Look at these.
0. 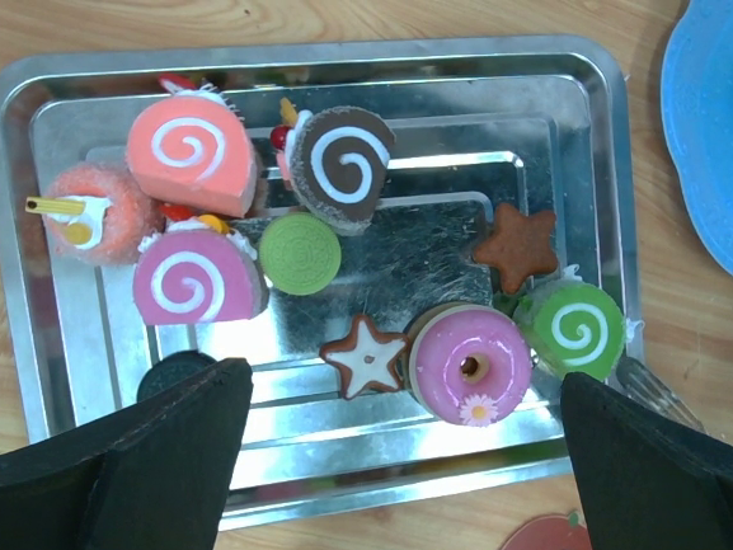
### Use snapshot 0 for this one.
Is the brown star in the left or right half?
right

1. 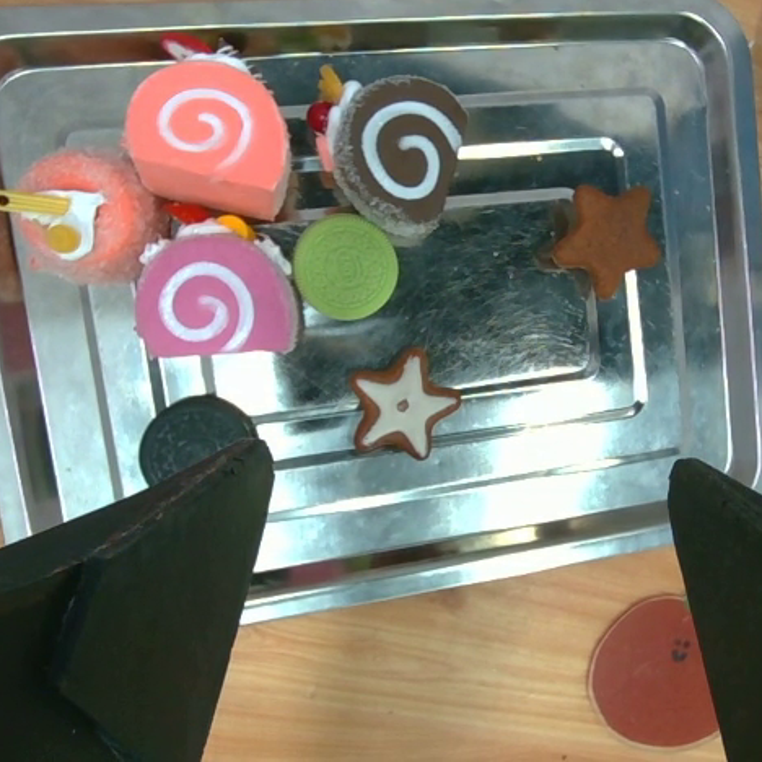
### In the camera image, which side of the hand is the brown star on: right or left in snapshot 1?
right

